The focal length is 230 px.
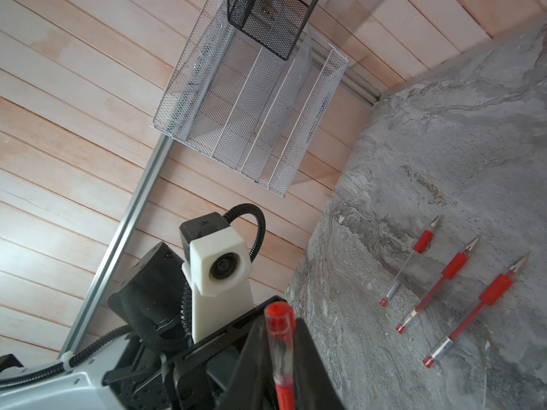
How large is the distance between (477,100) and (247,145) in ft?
1.421

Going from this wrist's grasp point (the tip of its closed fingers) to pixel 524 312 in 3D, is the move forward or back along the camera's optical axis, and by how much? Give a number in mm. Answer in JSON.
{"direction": "forward", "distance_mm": 93}

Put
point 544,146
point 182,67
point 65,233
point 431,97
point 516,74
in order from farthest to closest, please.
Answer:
point 65,233, point 182,67, point 431,97, point 516,74, point 544,146

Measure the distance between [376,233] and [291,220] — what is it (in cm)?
29.2

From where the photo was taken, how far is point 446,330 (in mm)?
237

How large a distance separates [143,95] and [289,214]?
461 mm

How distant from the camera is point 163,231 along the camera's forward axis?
61.7 centimetres

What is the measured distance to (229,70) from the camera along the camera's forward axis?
0.537 m

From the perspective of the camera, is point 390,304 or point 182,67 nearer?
point 390,304

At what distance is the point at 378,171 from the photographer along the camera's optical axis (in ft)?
1.519

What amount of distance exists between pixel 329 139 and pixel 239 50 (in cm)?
30.8

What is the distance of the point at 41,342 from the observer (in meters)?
0.596

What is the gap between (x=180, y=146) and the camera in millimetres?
593

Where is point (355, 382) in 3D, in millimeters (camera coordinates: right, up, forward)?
(114, -229, 315)

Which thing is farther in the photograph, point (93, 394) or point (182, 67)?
point (182, 67)

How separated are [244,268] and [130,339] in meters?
0.183

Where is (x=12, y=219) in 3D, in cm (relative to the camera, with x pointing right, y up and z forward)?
(-60.6, -3.2, 55.1)

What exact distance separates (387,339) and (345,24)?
0.581 m

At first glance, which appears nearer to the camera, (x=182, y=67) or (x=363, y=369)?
(x=363, y=369)

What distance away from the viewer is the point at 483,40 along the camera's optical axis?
13.79 inches

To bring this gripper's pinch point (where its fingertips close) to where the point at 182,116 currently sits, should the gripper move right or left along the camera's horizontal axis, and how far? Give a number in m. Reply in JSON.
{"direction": "left", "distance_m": 0.199}

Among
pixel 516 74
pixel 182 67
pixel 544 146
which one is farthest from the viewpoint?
pixel 182 67

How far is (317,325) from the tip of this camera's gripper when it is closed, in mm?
399

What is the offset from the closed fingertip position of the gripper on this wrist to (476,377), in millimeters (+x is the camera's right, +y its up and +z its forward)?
(179, -95, 106)

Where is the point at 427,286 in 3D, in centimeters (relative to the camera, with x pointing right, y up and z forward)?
(18.9, -9.3, 27.5)

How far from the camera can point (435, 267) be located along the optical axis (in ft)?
0.903

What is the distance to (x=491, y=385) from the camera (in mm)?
190
